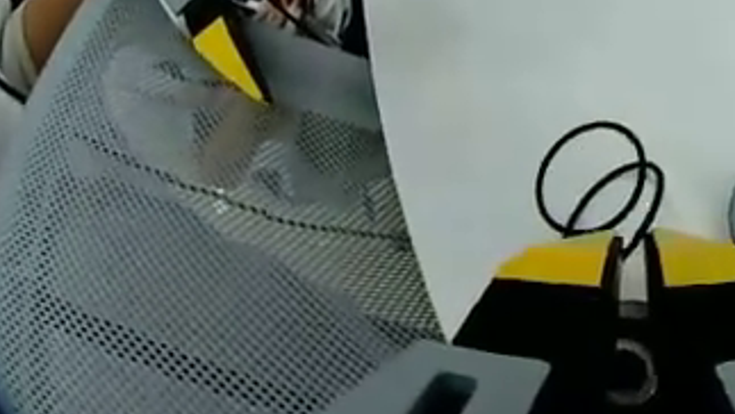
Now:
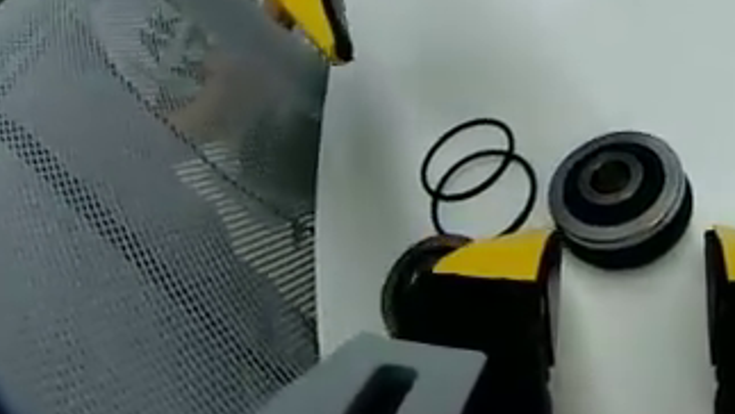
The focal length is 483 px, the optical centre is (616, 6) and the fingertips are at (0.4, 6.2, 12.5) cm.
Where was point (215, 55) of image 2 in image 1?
[228, 104]
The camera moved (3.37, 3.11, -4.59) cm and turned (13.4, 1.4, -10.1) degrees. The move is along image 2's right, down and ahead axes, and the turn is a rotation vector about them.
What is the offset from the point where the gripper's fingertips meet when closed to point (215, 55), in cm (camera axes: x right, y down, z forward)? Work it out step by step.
Match in image 1: (228, 104)
Lens distortion: large, but it mostly cancels out here
Without the rotation = (228, 104) rotated by (-13.4, -1.4, 10.1) degrees = (161, 153)
Shift in y = 153 − 55 = 98 px
Pixels from centre = 153 − 6 = 147 px
Depth = (focal length × move down − pixels from centre × move ahead) / shift = (483 × 3.11 − 147 × (-4.59)) / 98 = (1502.13 − (-674.73)) / 98 = 2176.86 / 98 = 22.2 cm
Right of the camera ≈ -24.9 cm
Down from the camera ≈ 3.1 cm
Offset = (right, down, depth) − fingertips = (-24.9, 3.1, 22.2) − (0.4, 6.2, 12.5) = (-25.3, -3.1, 9.7) cm
Between the fingers? no
